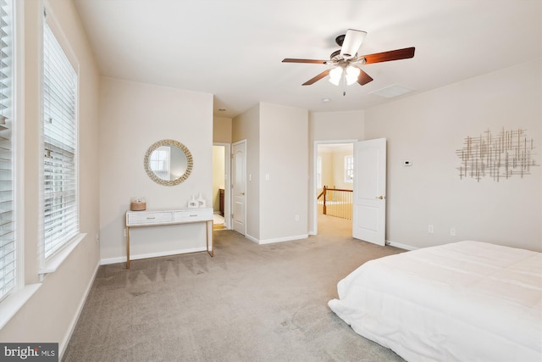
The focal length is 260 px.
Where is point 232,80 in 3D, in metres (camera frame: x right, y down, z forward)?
(-0.56, -1.44, 3.76)

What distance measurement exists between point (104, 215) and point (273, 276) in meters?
2.49

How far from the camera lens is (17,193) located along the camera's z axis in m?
1.17

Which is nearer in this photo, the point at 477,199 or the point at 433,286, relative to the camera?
the point at 433,286

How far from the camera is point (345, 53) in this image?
2412 millimetres

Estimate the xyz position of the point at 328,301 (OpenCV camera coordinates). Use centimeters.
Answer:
(57, 120, 261)

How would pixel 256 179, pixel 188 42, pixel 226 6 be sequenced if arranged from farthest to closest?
pixel 256 179, pixel 188 42, pixel 226 6

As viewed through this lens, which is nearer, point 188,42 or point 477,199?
point 188,42

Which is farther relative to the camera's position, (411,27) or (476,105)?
(476,105)

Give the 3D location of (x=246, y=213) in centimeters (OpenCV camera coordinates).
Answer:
(-52, 67, 543)

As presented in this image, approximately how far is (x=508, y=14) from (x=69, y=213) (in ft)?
13.2

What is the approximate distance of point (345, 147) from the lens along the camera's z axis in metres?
11.8

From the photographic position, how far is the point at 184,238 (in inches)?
166

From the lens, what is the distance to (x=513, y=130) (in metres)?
3.29

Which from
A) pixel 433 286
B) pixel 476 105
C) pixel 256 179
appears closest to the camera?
pixel 433 286

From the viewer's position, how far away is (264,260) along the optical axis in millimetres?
3891

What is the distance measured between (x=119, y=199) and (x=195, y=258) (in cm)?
138

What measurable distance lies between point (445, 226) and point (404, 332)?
2855 millimetres

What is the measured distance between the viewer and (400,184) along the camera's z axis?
4660mm

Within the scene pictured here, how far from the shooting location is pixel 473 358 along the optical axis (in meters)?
1.41

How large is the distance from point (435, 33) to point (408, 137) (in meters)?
2.24

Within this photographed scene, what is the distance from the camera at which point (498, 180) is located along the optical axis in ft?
11.2

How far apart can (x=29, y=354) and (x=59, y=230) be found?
2.85 feet
